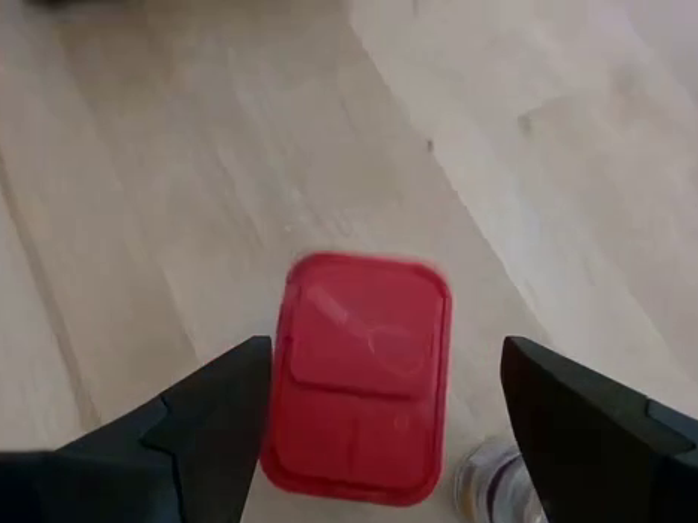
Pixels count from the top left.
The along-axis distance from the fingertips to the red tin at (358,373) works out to 1.4 centimeters.
